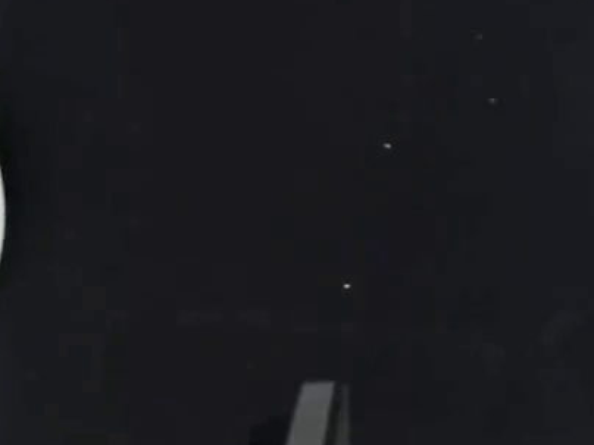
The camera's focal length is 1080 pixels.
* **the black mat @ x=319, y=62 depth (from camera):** 49 cm
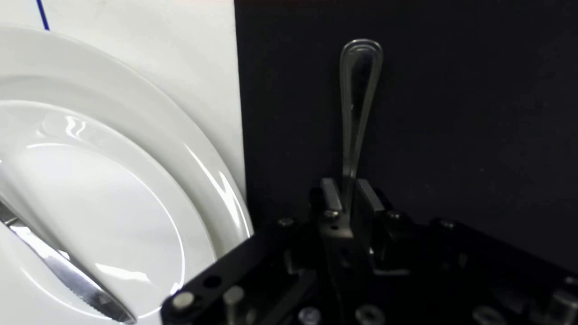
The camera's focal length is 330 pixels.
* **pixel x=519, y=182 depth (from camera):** 17 cm
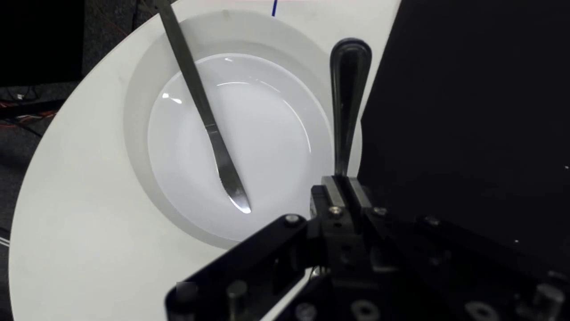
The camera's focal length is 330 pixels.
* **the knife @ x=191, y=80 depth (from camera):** 29 cm
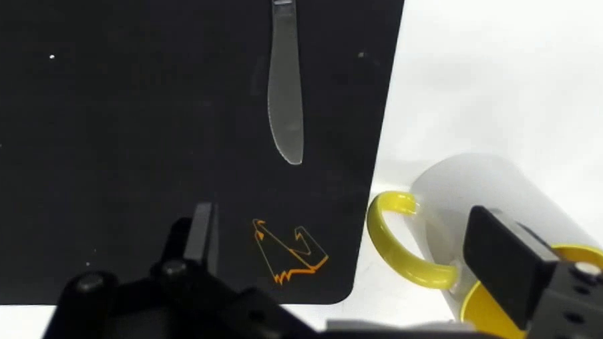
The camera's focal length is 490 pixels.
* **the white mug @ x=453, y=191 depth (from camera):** 32 cm
